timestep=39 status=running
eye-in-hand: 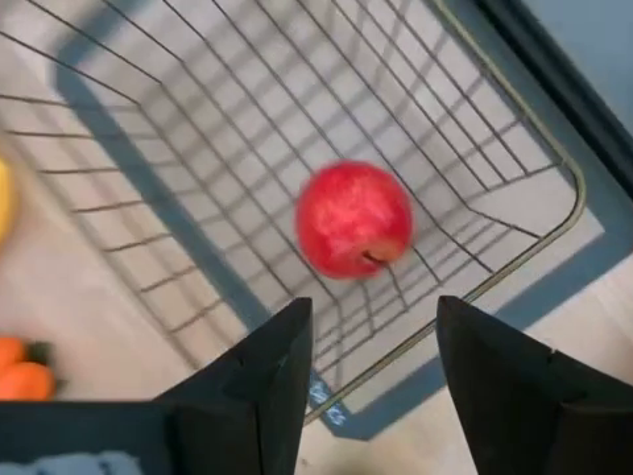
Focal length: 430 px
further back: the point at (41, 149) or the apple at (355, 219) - the point at (41, 149)
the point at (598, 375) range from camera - 6.3 cm
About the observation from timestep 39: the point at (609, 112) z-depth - 28.3 cm
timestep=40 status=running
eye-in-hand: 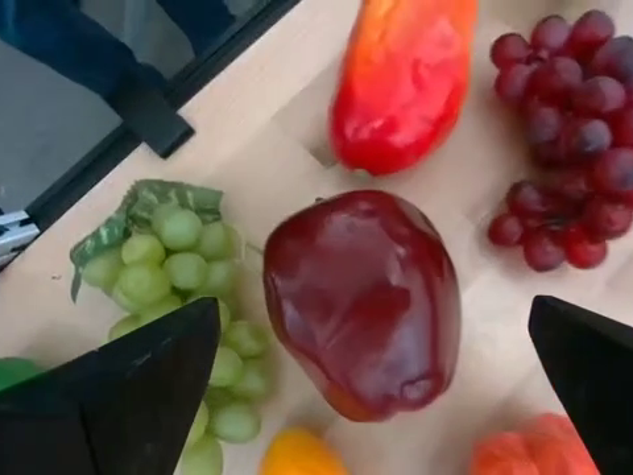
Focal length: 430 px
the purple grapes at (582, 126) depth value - 17.1 cm
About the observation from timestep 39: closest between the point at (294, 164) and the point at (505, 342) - the point at (505, 342)
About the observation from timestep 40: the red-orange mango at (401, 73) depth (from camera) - 18.2 cm
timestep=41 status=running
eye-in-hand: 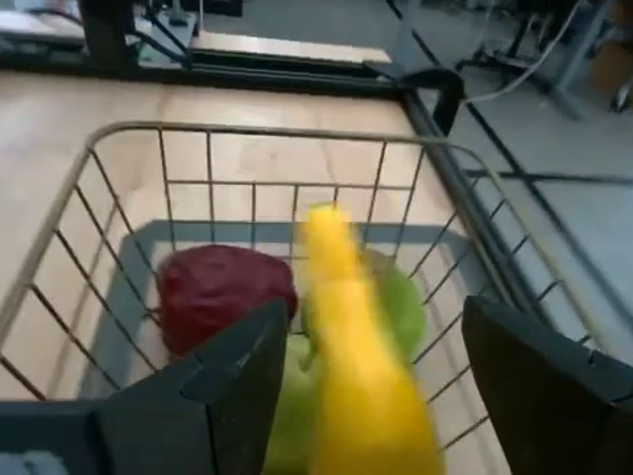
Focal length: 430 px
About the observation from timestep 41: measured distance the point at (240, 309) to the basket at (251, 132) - 9.8 cm
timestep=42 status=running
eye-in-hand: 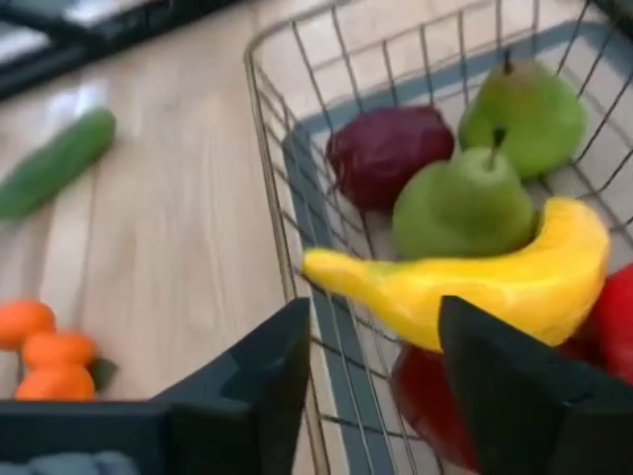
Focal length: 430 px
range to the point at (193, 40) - 52.8 cm
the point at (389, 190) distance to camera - 27.3 cm
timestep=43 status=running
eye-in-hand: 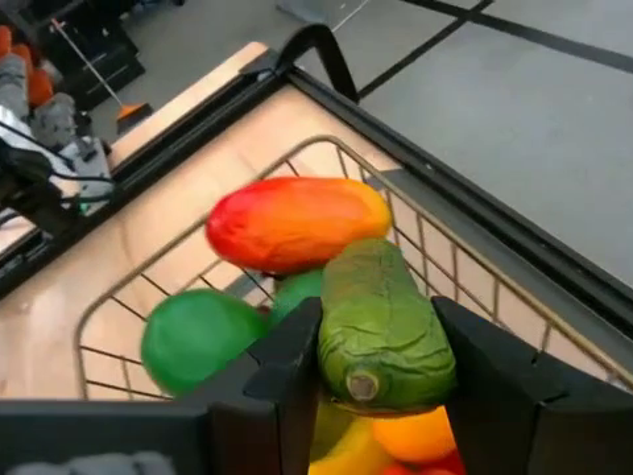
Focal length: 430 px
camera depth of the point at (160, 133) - 63.1 cm
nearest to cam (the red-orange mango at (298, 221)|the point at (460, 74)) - the red-orange mango at (298, 221)
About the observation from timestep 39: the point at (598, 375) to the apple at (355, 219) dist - 20.9 cm
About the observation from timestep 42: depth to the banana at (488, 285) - 14.0 cm
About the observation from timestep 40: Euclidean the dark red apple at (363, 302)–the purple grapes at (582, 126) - 11.8 cm
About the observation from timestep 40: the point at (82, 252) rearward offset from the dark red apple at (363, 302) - 4.6 cm
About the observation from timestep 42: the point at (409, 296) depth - 14.2 cm
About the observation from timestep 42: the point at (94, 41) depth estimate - 54.5 cm
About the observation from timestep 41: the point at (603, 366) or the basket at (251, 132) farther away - the basket at (251, 132)
